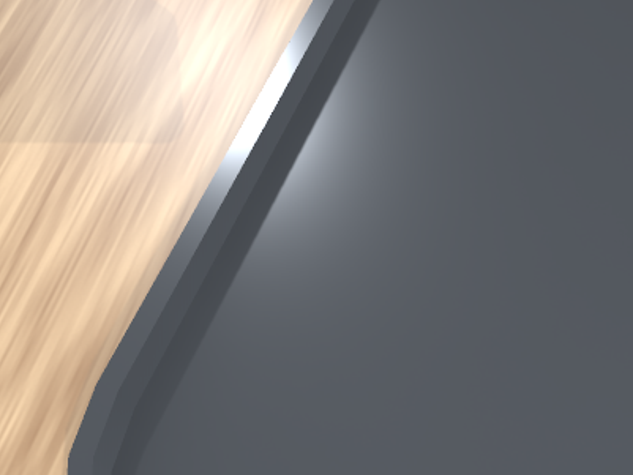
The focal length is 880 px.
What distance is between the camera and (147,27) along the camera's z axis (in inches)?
8.70

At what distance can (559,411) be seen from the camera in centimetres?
15.9

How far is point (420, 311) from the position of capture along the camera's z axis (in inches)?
6.79

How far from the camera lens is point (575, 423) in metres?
0.158

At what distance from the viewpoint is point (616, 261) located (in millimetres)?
173

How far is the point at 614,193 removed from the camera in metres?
0.180

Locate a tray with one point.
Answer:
(543, 310)
